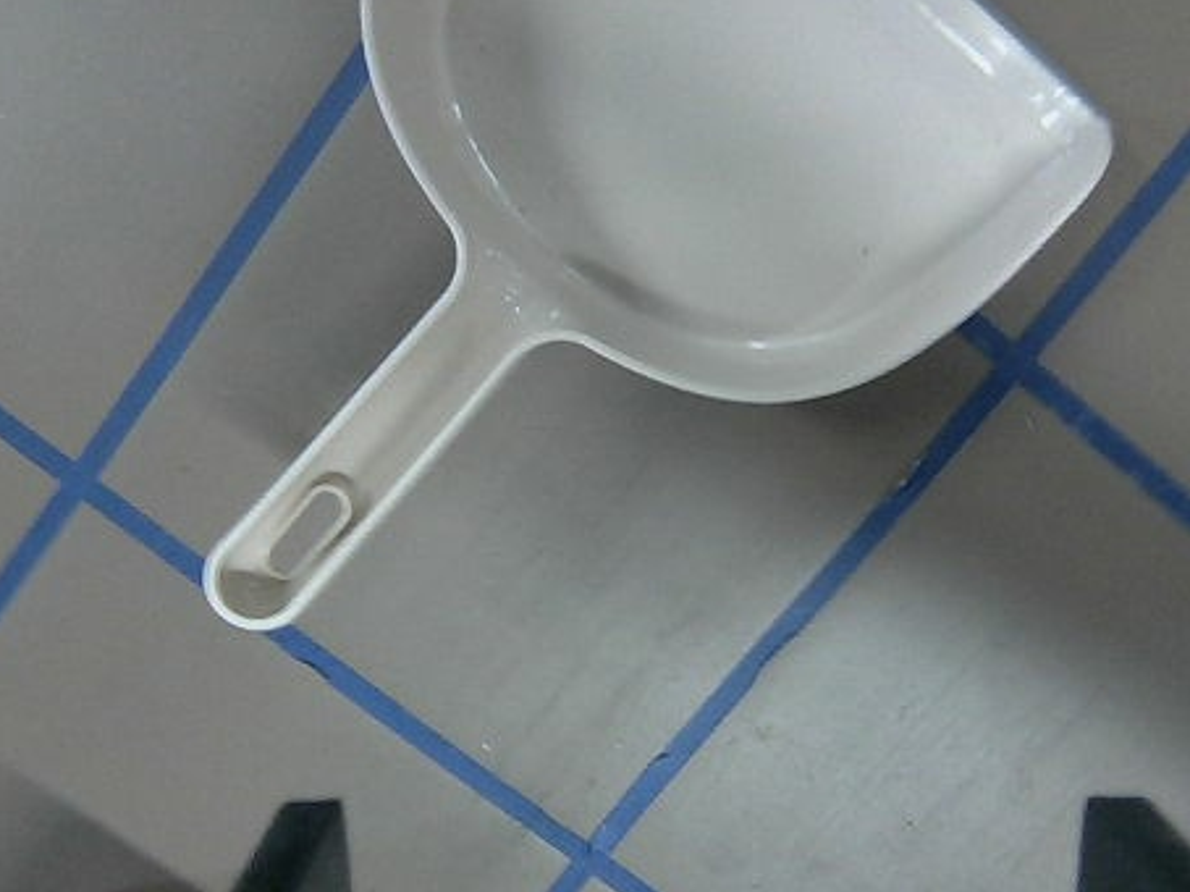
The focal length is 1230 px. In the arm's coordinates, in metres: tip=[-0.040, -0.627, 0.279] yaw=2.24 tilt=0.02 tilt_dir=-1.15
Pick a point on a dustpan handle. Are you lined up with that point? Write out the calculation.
Dustpan handle: at (376, 449)
Where the gripper would land: (696, 464)
Offset right in the image ~ -0.097 m
Offset up in the image ~ 0.016 m
Image right, in the arm's axes = (cos(yaw), sin(yaw)) = (cos(2.24), sin(2.24)) = (-0.620, 0.784)
Image up, in the arm's axes = (-sin(yaw), cos(yaw)) = (-0.784, -0.620)
Move = offset right * image right + offset up * image up = -0.097 * (-0.620, 0.784) + 0.016 * (-0.784, -0.620) = (0.048, -0.086) m
New position = tip + move = (-0.040, -0.627) + (0.048, -0.086) = (0.008, -0.713) m
Distance to move = sqrt(0.048**2 + (-0.086)**2) = 0.098 m
Lined up (within 0.02 m)? 0.098 >= 0.02, so no
